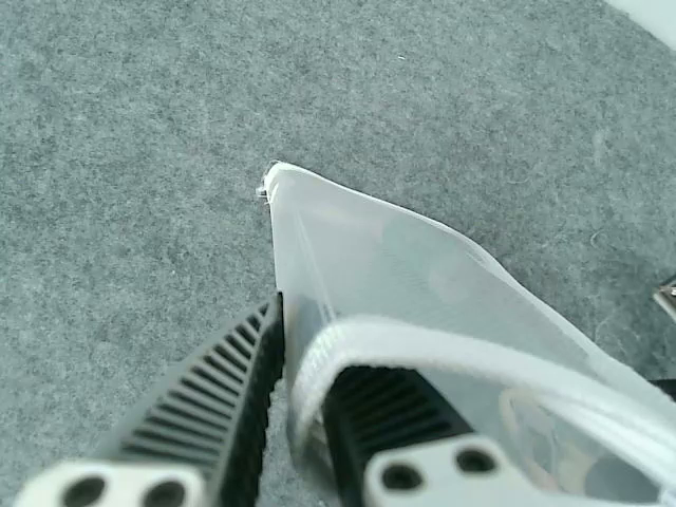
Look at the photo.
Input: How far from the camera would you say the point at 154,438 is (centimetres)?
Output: 8.6 cm
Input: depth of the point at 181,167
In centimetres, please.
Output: 26.9 cm
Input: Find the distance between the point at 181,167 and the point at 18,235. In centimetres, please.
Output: 9.0 cm
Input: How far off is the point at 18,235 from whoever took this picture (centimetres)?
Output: 24.9 cm
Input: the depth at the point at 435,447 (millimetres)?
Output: 78 mm
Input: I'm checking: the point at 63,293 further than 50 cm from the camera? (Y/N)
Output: N
